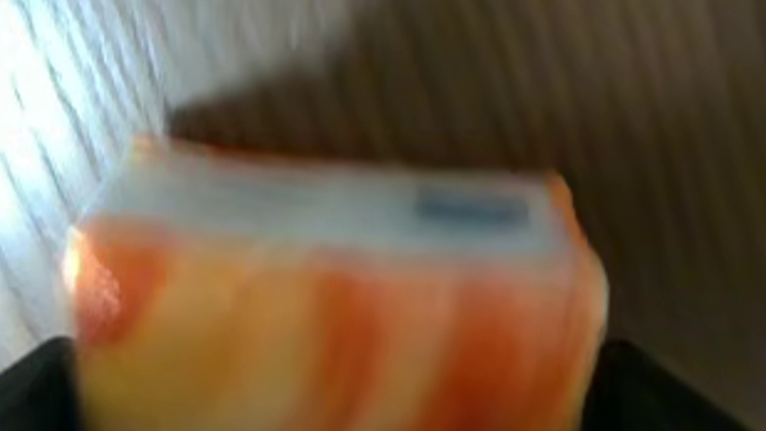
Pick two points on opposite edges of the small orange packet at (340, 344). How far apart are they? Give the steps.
Physical size ≈ 5.1 cm
Opposite edges: (78, 344), (598, 344)
Size in pixels = 598 - 78 = 520 px
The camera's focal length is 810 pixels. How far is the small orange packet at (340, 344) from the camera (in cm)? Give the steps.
Depth = focal length × physical size / size in pixels = 810 × 5.1 / 520 = 7.9 cm
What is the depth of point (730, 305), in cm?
10.2
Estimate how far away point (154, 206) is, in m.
0.084
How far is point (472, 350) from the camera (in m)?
0.077
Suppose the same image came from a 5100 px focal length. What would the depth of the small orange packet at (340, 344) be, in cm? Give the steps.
Depth = focal length × physical size / size in pixels = 5100 × 5.1 / 520 = 50.0 cm
